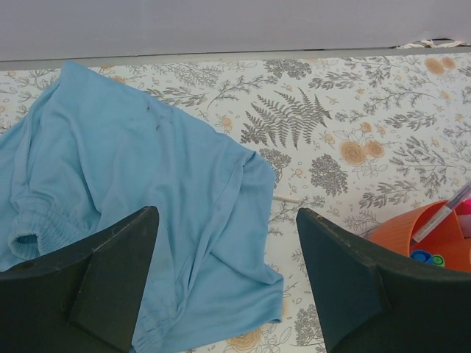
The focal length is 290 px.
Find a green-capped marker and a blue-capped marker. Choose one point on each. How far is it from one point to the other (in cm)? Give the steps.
Green-capped marker: pixel (438, 257), depth ≈ 25.1 cm
Blue-capped marker: pixel (419, 253), depth ≈ 25.4 cm
Gap across the image ≈ 1.5 cm
Depth gap = 25.4 - 25.1 = 0.3 cm
Distance = √(gap across the image² + depth gap²) = √(1.5² + 0.3²) = 1.5 cm
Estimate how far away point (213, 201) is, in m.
0.34
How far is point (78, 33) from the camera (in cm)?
38.1
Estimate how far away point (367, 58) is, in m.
0.51
